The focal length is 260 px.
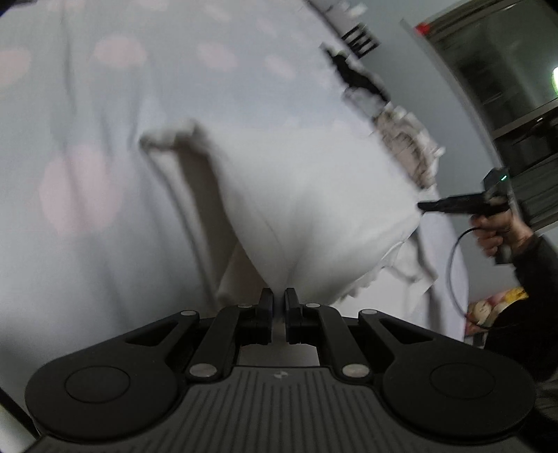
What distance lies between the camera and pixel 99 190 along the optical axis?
0.14 metres

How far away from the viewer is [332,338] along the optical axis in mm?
75

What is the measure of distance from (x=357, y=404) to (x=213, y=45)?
15.88 inches

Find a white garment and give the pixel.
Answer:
(307,194)

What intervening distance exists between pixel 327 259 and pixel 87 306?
0.16 meters

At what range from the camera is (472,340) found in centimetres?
123.9

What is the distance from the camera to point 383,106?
67.3 cm

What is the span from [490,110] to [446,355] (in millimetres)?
2035

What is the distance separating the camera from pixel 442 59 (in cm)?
123.7

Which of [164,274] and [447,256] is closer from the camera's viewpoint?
[164,274]

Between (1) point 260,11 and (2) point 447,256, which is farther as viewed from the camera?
(2) point 447,256

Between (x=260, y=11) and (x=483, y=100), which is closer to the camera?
(x=260, y=11)

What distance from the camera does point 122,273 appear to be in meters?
0.14

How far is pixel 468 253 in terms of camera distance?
136.4cm

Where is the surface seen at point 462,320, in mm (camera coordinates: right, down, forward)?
(620, 305, 701)

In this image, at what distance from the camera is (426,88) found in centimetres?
136.8

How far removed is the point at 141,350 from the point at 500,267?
1.88m

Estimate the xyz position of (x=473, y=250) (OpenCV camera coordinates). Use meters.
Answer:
(1.220, 0.117, 1.340)
